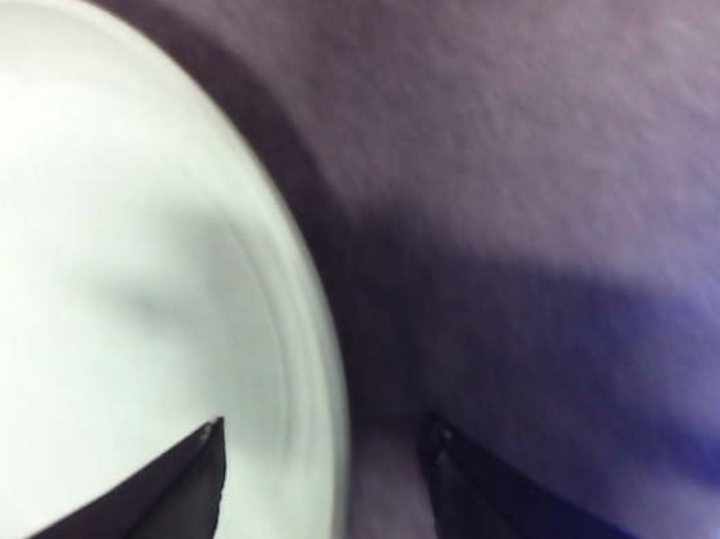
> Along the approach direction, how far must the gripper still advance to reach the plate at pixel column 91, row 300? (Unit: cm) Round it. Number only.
5
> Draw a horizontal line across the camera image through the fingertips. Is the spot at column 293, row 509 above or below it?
below
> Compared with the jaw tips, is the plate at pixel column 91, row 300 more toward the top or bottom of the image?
top
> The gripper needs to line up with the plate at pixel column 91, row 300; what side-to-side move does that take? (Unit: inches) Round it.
left by 3
